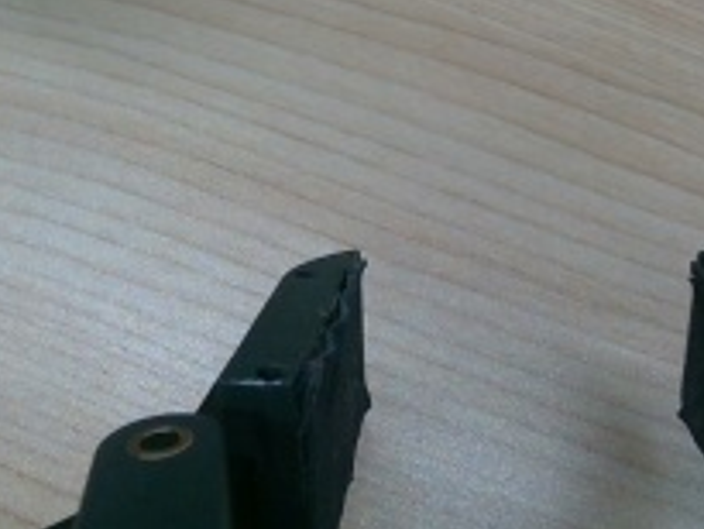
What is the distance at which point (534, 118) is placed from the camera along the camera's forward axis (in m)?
0.14

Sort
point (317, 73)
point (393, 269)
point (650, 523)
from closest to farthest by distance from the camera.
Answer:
point (650, 523)
point (393, 269)
point (317, 73)

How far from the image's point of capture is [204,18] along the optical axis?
0.16 m

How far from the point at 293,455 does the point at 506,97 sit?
0.311 ft

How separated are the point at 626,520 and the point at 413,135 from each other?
0.252 ft

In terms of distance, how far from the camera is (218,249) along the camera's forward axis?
132mm

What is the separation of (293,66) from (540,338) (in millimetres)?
72

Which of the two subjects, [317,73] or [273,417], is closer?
[273,417]

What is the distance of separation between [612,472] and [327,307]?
0.185 ft

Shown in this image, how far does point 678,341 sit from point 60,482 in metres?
0.10

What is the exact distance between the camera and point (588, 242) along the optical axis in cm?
12.8

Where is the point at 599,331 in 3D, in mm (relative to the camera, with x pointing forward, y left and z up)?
(121, -42, -11)

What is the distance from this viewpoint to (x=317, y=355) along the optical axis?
0.08 meters

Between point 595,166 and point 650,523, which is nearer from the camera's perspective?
point 650,523

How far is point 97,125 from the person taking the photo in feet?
0.48

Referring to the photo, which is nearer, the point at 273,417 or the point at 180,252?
the point at 273,417

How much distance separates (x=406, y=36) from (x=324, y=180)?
3.8 centimetres

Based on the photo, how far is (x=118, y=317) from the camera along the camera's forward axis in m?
0.13

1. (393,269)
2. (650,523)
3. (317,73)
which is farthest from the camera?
(317,73)

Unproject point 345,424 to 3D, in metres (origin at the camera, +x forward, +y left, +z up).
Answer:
(0.088, 0.000, -0.019)

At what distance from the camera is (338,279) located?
0.09 metres

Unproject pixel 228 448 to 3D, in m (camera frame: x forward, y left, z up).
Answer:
(0.072, 0.011, -0.017)

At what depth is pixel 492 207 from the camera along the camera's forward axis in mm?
133
